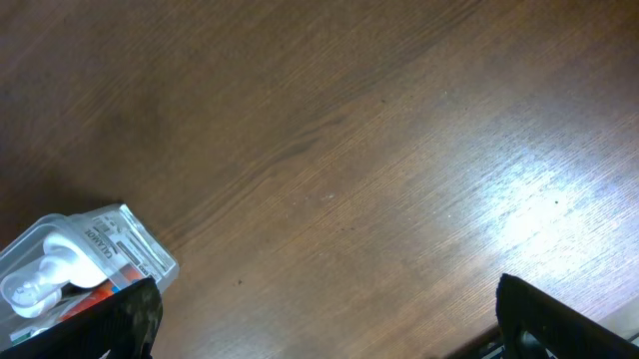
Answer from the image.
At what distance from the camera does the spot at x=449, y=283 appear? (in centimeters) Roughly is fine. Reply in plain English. Roughly 39 centimeters from the viewpoint.
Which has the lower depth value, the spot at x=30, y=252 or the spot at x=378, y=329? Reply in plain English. The spot at x=30, y=252 is closer.
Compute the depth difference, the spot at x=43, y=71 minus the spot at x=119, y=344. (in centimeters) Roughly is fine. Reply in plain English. It's 29 centimeters farther away.
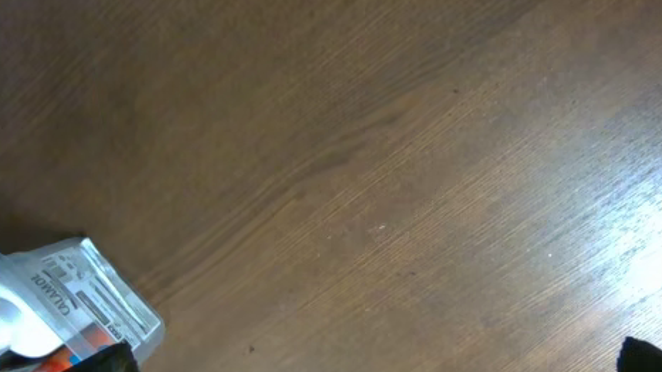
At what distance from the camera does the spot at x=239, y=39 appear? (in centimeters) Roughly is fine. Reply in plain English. Roughly 36 centimeters from the viewpoint.
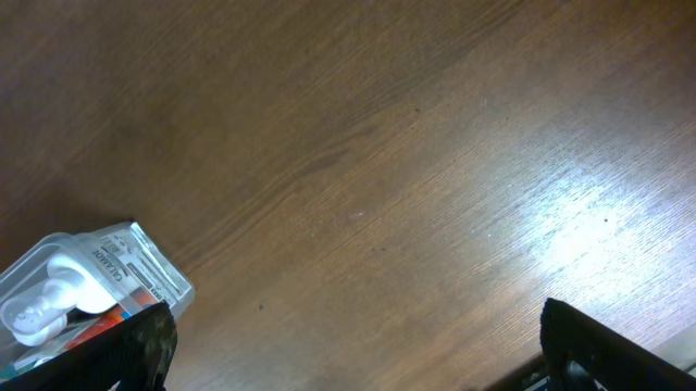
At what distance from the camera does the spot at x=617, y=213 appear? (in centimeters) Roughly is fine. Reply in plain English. Roughly 36 centimeters from the viewpoint.
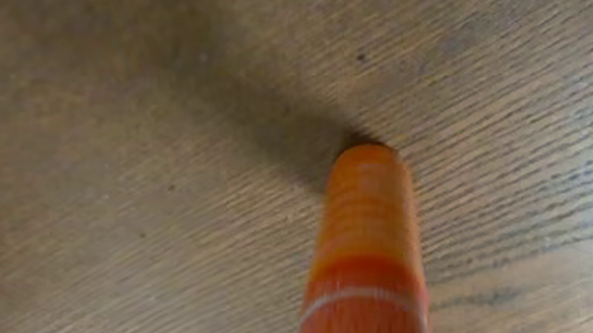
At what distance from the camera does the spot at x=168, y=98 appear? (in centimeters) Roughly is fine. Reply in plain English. Roughly 20 centimeters from the viewpoint.
